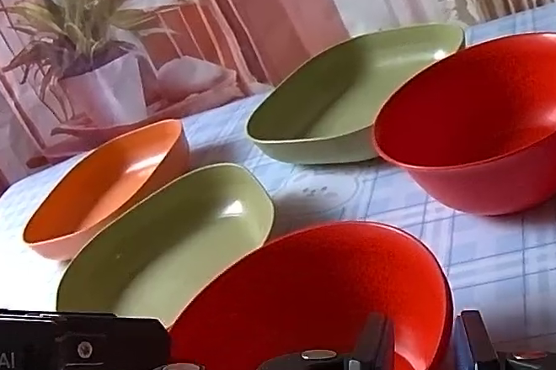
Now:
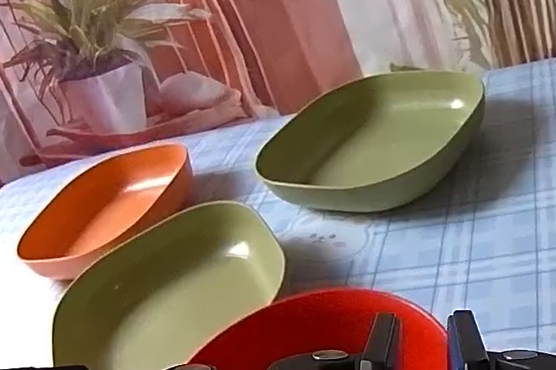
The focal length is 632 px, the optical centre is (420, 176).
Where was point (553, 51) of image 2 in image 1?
[538, 1]
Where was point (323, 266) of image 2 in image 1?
[316, 216]
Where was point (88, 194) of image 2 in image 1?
[88, 178]
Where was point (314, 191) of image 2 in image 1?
[304, 145]
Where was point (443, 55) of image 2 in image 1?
[430, 16]
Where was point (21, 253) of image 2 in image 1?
[27, 238]
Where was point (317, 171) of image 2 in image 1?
[308, 131]
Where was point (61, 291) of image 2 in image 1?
[64, 267]
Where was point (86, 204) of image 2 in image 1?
[87, 187]
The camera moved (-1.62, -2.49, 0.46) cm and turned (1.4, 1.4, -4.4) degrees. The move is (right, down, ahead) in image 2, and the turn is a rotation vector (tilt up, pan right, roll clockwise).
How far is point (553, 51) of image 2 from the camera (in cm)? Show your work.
Match in image 1: (538, 1)
Lens distortion: too large to triangulate
Depth by eye: about 60.3 cm
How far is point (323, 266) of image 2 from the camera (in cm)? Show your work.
Match in image 1: (316, 216)
Lens distortion: small
With the camera's turn undone = (316, 216) rotated by (-1.4, -1.4, 4.4) degrees = (297, 223)
Disparity in y = 223 - 266 = -43 px
Pixels from centre = 223 - 176 = 47 px
Depth = (focal length * move down - pixels from centre * move ahead) / disparity = (632 * (-2.49) - 47 * 0.46) / (-43) = (-1573.68 - 21.62) / (-43) = -1595.3 / (-43) = 37.1 cm
